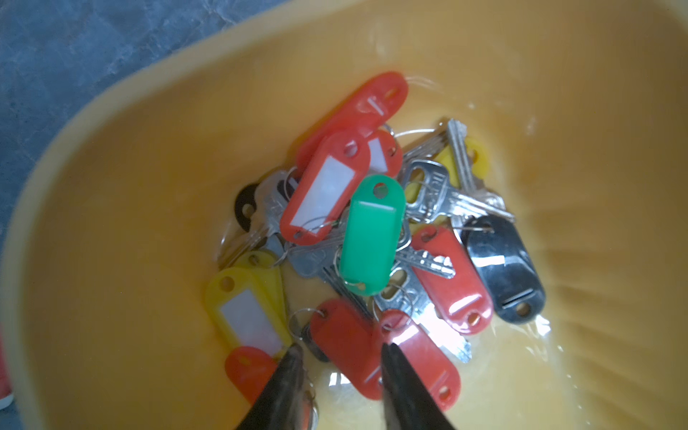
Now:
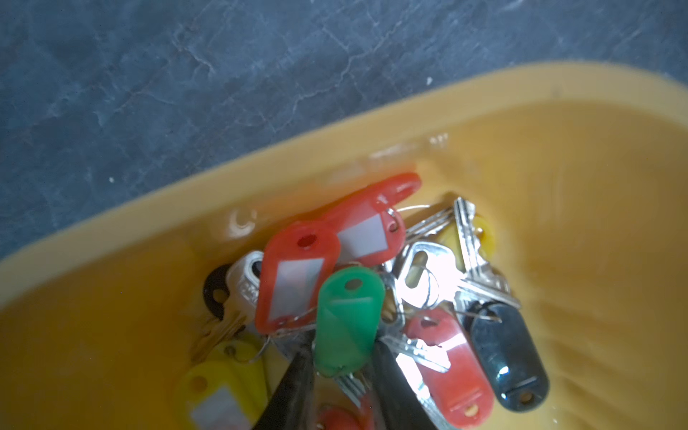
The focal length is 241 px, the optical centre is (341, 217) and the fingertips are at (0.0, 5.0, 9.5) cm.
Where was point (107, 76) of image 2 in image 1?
[153, 38]
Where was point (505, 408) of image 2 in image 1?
[503, 319]
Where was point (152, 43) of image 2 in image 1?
[187, 8]
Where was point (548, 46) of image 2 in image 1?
out of view
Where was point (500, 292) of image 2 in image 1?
[494, 206]
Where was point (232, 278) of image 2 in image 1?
[259, 195]
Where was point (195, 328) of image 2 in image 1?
[223, 242]
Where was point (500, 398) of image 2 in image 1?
[498, 309]
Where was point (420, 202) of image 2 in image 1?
[415, 127]
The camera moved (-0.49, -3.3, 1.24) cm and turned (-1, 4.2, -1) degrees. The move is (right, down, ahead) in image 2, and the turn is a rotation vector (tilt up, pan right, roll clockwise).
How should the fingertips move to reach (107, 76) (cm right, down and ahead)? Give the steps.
In image 1: (153, 38)
Lens distortion: small
With the camera's turn undone = (153, 38) rotated by (1, -4.2, 1) degrees = (123, 16)
Shift in y = 16 − 76 = -60 px
Pixels from centre = 16 − 217 = -201 px
Depth = (focal length × move down − pixels from centre × move ahead) / shift = (241 × (-3.3) − (-201) × 1.24) / (-60) = (-795.3 − (-249.24)) / (-60) = -546.06 / (-60) = 9.1 cm
Right of the camera ≈ -8.9 cm
Down from the camera ≈ -5.0 cm
Offset = (right, down, depth) − fingertips = (-8.9, -5.0, 9.1) − (0.0, 5.0, 9.5) = (-8.9, -10.0, -0.4) cm
Between the fingers? no
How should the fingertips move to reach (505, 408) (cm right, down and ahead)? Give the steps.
In image 1: (503, 319)
Lens distortion: small
With the camera's turn undone = (503, 319) rotated by (1, -4.2, 1) degrees = (476, 312)
Shift in y = 312 − 408 = -96 px
Pixels from centre = 312 − 217 = 95 px
Depth = (focal length × move down − pixels from centre × move ahead) / shift = (241 × (-3.3) − 95 × 1.24) / (-96) = (-795.3 − 117.8) / (-96) = -913.1 / (-96) = 9.5 cm
Right of the camera ≈ 6.5 cm
Down from the camera ≈ 7.1 cm
Offset = (right, down, depth) − fingertips = (6.5, 7.1, 9.5) − (0.0, 5.0, 9.5) = (6.5, 2.1, 0.0) cm
Between the fingers? no
